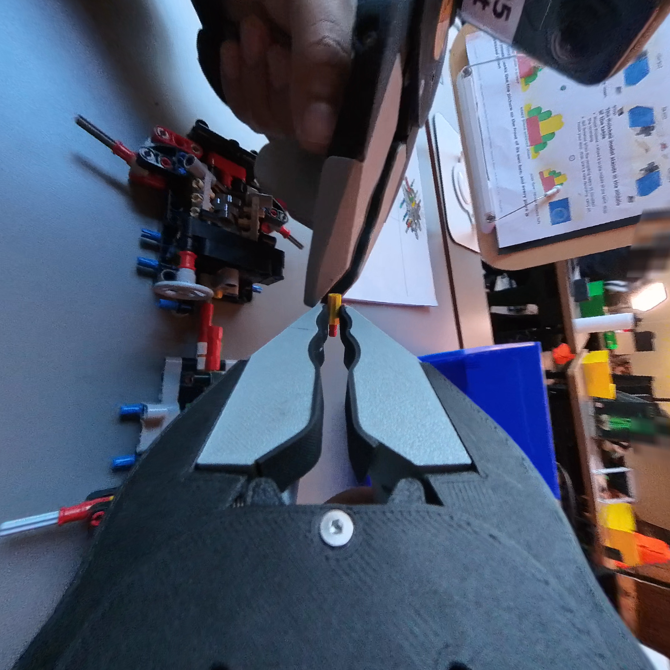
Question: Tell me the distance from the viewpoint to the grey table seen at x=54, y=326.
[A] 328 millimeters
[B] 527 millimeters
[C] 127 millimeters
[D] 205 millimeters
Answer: C

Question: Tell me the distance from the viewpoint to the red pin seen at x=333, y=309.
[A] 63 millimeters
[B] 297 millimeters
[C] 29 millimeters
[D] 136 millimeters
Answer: D

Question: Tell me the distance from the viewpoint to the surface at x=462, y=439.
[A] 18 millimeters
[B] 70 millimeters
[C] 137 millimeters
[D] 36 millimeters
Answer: B

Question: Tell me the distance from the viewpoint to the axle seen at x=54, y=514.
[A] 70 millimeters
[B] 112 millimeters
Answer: B

